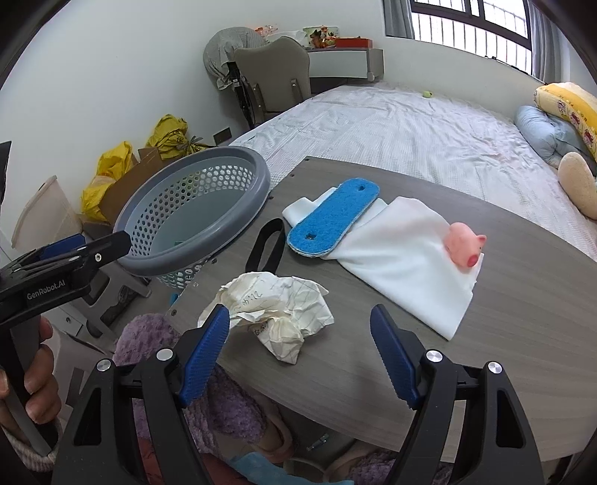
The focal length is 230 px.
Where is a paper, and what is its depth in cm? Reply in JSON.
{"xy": [284, 310], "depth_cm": 15.5}
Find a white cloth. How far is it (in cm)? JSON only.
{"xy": [392, 248], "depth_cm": 20.7}
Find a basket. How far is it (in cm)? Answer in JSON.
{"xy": [200, 201], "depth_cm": 43.8}
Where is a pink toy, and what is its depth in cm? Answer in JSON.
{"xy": [463, 244], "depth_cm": 17.2}
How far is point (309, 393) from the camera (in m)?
0.14
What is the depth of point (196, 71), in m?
1.04
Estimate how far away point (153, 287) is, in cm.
102.1
